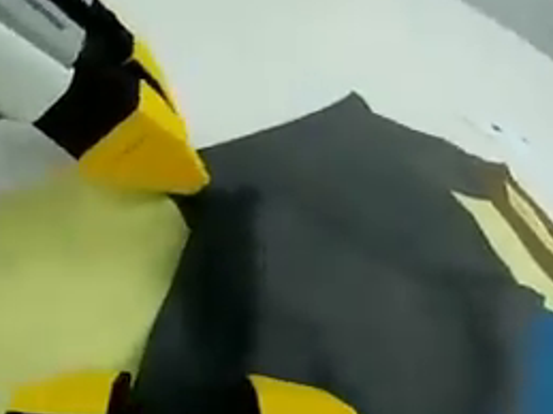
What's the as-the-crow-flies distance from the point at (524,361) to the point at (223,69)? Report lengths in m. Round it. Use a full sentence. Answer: The actual distance between the point at (524,361) and the point at (223,69) is close to 0.23 m.
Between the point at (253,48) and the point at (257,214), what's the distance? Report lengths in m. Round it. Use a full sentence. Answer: Measured in 3D, the distance from the point at (253,48) to the point at (257,214) is 0.19 m.
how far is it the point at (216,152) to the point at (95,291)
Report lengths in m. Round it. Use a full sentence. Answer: The real-world distance between the point at (216,152) and the point at (95,291) is approximately 0.09 m.
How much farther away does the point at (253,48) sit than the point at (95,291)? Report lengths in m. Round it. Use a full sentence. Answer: The depth offset of the point at (253,48) relative to the point at (95,291) is 0.18 m.
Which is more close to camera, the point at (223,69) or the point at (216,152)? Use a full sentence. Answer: Of the point at (223,69) and the point at (216,152), the camera is closer to the point at (216,152).
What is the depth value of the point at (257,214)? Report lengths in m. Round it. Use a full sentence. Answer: The camera sees the point at (257,214) at a depth of 0.16 m.
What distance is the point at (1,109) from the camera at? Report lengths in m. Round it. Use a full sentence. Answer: The camera's distance to the point at (1,109) comes out to 0.10 m.
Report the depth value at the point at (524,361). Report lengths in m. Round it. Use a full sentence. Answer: The range from the camera to the point at (524,361) is 0.17 m.
